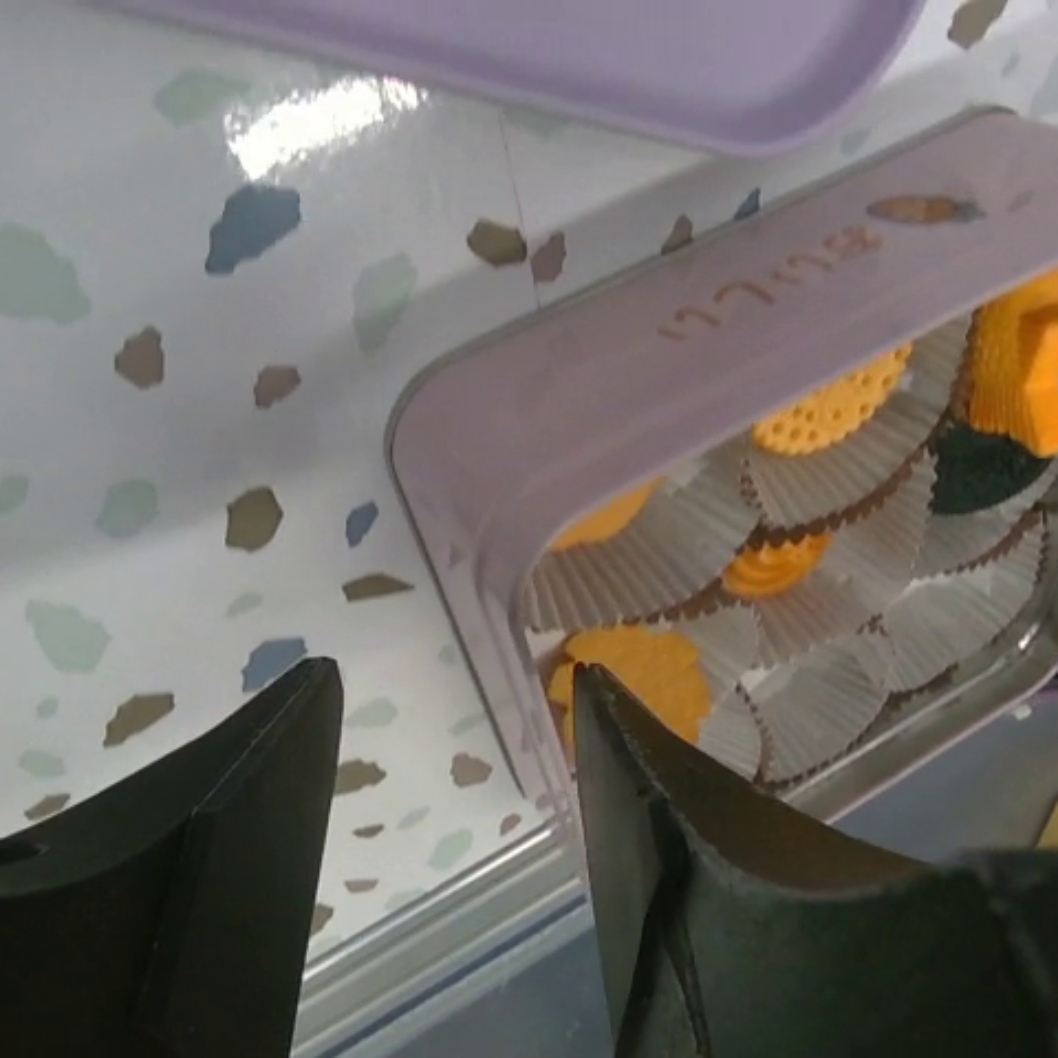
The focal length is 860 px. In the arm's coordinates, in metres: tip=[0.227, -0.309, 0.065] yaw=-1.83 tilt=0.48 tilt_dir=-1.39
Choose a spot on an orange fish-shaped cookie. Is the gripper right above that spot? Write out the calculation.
Orange fish-shaped cookie: pixel (1028, 331)
Spot straight below the gripper: (351, 505)
Gap right in the picture ≈ 0.142 m
Gap up in the picture ≈ 0.033 m
Picture right, in the arm's axes = (cos(yaw), sin(yaw)) = (cos(-1.83), sin(-1.83)) = (-0.256, -0.967)
Picture up, in the arm's axes = (-sin(yaw), cos(yaw)) = (0.967, -0.256)
Move = gap right · picture right + gap up · picture up = 0.142 · (-0.256, -0.967) + 0.033 · (0.967, -0.256) = (-0.004, -0.146) m
New position = tip + move = (0.227, -0.309) + (-0.004, -0.146) = (0.223, -0.455) m
Length of the move = √((-0.004)² + (-0.146)²) = 0.146 m
Lined up (within 0.02 m)? 0.146 ≥ 0.02, so no
